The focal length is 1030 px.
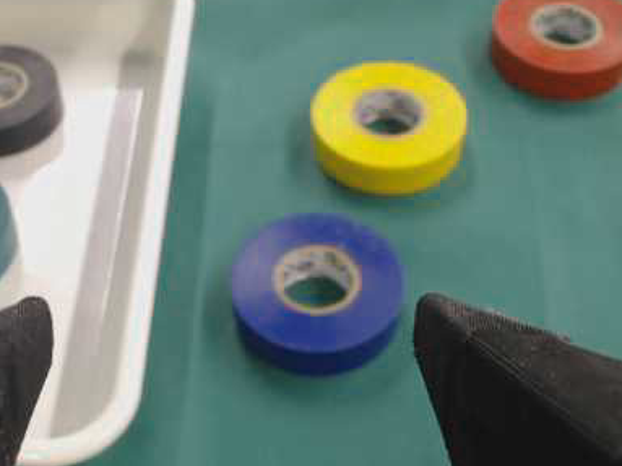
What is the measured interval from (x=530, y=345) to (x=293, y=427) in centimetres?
29.2

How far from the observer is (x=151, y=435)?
41.2cm

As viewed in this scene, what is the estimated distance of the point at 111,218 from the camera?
48.7 cm

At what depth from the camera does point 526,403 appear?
121 millimetres

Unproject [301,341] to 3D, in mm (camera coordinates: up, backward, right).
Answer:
(-44, -422, -4)

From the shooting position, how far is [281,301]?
0.438m

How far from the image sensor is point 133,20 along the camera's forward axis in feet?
1.807

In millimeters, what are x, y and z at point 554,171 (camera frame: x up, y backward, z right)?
(30, -513, 117)

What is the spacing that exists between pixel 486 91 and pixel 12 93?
0.243m

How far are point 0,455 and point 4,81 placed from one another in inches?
16.00

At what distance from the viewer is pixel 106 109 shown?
535mm

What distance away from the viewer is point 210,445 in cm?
41.0

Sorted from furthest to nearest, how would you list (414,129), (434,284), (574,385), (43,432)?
(414,129) → (434,284) → (43,432) → (574,385)

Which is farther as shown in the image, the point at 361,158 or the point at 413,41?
the point at 413,41

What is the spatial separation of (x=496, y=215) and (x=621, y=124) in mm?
93

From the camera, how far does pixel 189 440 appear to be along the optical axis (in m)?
0.411

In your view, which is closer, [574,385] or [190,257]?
[574,385]

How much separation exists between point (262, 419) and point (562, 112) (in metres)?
0.235

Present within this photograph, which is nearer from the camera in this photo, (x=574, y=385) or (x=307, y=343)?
(x=574, y=385)

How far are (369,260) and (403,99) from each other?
108 mm

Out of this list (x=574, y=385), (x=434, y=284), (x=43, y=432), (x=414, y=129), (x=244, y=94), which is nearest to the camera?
(x=574, y=385)

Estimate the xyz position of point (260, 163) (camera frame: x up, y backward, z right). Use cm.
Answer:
(3.5, -51.3, -2.5)

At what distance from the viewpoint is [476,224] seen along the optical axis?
49.0cm
